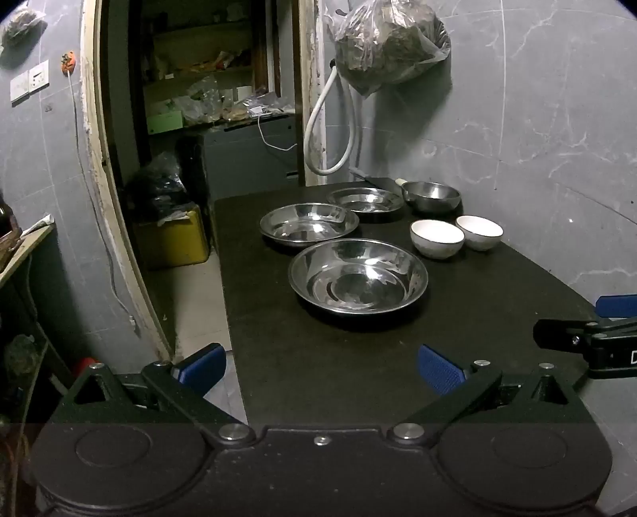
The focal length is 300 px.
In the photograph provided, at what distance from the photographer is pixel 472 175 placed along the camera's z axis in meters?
0.510

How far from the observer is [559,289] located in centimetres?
34.2

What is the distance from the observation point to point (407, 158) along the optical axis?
0.689m

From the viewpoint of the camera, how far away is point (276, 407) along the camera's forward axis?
22.7 centimetres

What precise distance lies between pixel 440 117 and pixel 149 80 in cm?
187.2

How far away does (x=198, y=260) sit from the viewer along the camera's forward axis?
181.0cm

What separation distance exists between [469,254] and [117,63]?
6.580 ft

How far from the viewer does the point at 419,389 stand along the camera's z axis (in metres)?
0.237

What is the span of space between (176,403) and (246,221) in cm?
51.4

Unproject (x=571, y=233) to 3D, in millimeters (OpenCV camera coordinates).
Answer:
(379, -58, 332)

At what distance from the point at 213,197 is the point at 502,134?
115.2cm

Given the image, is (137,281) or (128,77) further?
(128,77)

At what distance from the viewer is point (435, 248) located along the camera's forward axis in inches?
15.53

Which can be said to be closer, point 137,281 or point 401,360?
point 401,360

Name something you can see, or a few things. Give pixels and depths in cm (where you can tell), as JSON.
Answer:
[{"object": "yellow container", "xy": [173, 238], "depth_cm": 164.9}, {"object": "black table", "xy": [319, 358], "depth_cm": 27.3}, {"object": "white hose", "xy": [319, 119]}, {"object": "filled plastic bag", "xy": [388, 41], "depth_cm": 43.8}, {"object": "steel bowl", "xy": [432, 195]}]

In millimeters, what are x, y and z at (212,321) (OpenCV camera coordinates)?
(-547, 252, 1376)

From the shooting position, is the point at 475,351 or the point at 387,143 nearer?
the point at 475,351

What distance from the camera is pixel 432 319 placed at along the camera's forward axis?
0.313 m
